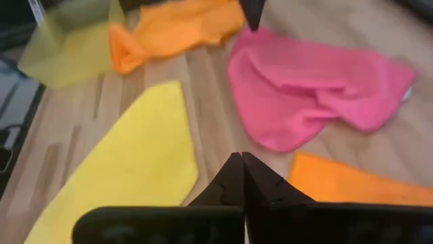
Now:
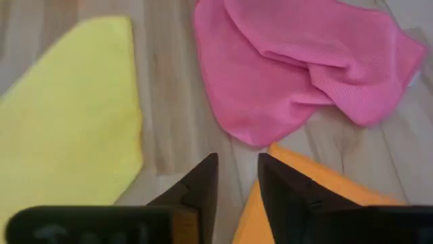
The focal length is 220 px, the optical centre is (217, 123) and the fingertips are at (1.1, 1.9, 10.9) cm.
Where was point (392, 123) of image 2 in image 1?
[395, 128]
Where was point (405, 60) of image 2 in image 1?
[397, 81]
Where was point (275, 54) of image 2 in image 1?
[289, 86]
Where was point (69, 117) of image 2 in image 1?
[143, 151]
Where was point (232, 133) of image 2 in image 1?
[261, 143]
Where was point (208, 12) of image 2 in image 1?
[237, 64]
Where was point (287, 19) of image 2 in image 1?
[295, 62]
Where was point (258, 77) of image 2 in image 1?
[277, 104]
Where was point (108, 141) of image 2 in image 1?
[172, 163]
